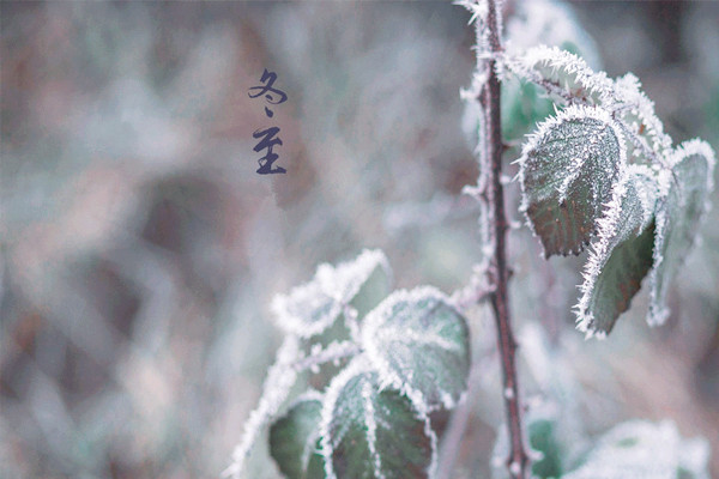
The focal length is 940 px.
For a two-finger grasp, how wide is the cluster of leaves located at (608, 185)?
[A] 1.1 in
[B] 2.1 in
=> B
